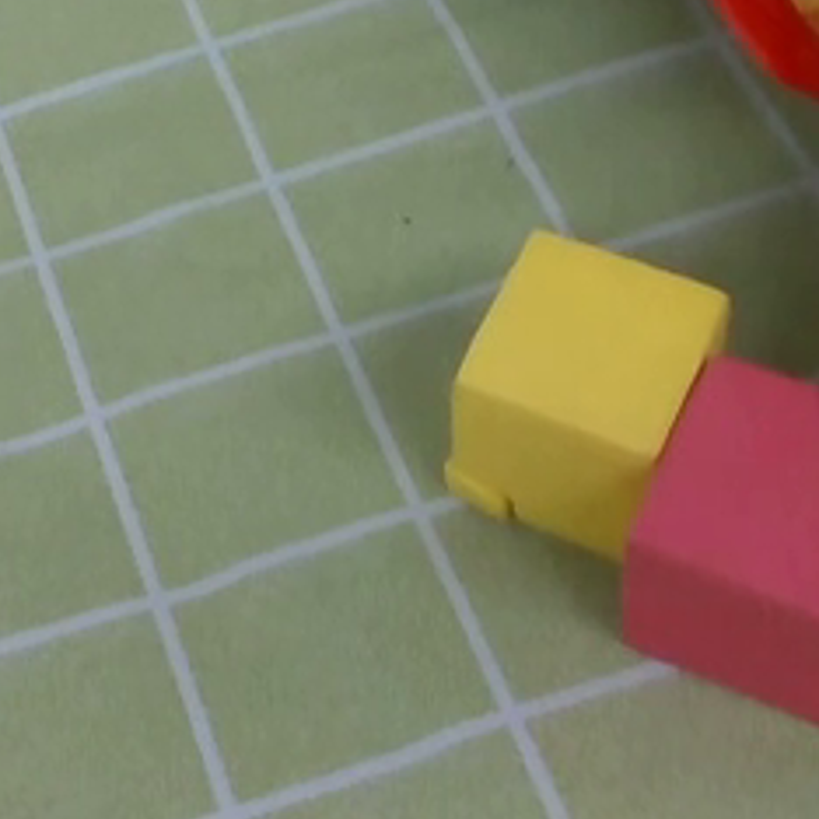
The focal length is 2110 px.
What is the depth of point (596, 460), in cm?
34.4
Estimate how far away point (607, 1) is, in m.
0.45
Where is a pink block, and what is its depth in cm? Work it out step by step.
Pixel: (750, 537)
Opposite edges: (710, 681), (818, 389)
Size in pixels = √((818 - 710)² + (681 - 389)²) = 311 px
True size ≈ 5.0 cm
Depth = focal length · true size / size in pixels = 2110 · 5.0 / 311 = 33.9 cm
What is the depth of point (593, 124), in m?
0.43
